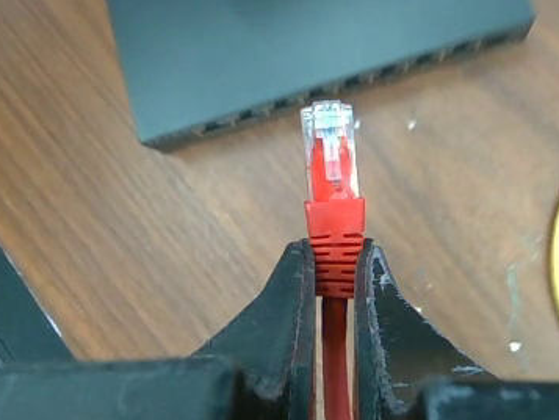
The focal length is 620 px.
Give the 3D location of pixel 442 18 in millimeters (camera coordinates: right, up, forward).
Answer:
(61, 72, 223)

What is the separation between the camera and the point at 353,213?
0.136m

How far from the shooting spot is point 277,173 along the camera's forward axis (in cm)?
25.8

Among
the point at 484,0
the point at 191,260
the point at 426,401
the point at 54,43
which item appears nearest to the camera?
the point at 426,401

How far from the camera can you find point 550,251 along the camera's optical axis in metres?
0.232

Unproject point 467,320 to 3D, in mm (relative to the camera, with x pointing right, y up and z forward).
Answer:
(74, -43, 237)

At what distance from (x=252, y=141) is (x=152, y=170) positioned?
4.5 centimetres

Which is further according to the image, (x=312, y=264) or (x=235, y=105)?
(x=235, y=105)

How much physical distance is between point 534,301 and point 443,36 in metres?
0.108

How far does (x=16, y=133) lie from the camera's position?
28.6 centimetres

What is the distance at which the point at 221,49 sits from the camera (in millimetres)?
241

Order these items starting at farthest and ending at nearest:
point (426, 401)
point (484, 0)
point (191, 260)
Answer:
point (191, 260), point (484, 0), point (426, 401)

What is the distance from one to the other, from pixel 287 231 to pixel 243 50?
0.243 feet

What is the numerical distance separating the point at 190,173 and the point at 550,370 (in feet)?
0.543

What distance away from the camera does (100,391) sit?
35 millimetres

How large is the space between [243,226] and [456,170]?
90 mm

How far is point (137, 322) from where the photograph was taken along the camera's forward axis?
0.876ft

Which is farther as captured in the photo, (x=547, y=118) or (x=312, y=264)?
(x=547, y=118)

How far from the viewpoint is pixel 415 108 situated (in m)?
0.247

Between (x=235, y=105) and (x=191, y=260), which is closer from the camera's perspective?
(x=235, y=105)

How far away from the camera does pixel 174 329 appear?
263 millimetres

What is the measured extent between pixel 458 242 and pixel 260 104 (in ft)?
0.310

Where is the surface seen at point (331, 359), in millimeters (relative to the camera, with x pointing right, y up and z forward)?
(12, -33, 137)
